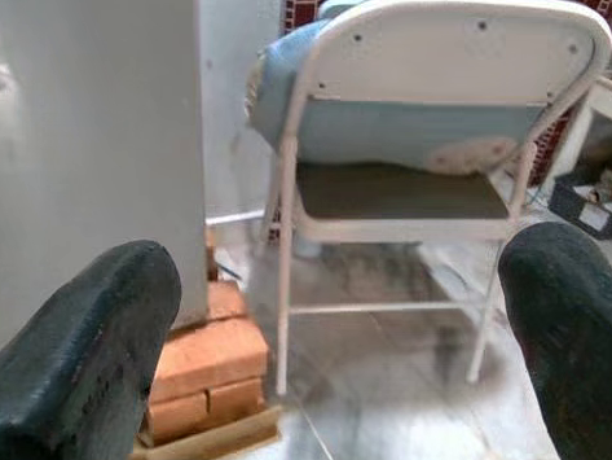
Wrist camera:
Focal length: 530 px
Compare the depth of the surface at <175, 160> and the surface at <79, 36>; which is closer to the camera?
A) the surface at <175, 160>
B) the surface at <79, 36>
B) the surface at <79, 36>
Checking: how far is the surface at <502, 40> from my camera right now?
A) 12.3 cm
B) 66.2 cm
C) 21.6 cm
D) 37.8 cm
B) 66.2 cm
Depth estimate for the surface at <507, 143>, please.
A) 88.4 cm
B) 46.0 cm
A) 88.4 cm
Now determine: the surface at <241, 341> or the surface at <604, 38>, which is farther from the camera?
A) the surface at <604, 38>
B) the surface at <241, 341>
B) the surface at <241, 341>
